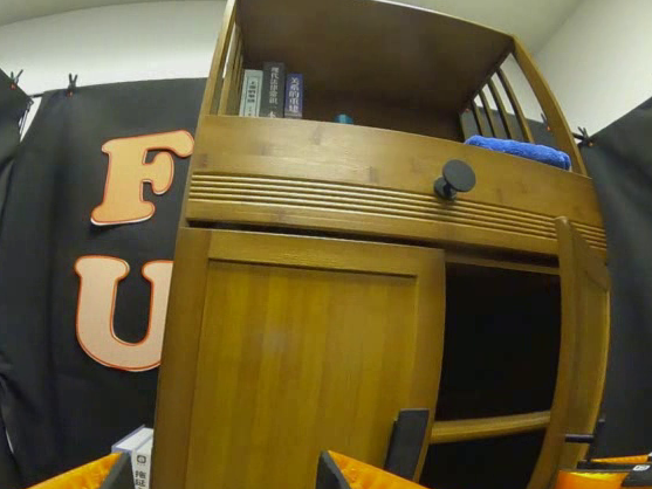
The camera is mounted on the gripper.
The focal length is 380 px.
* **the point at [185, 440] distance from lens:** 11 in
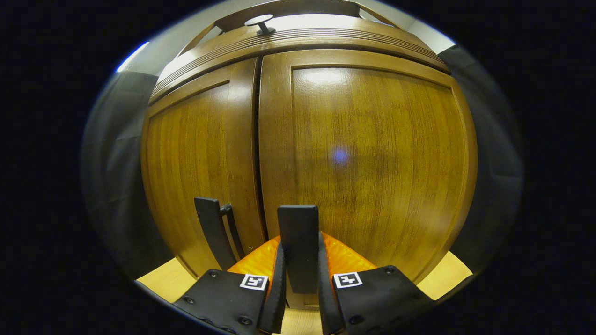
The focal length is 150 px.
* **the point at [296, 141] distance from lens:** 5 in
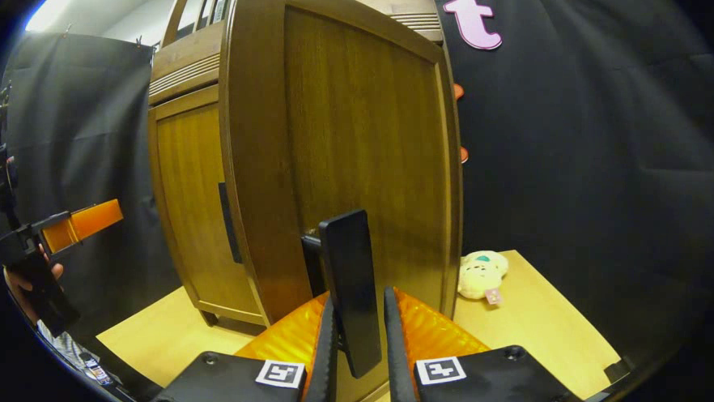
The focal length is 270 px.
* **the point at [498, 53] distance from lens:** 24 in
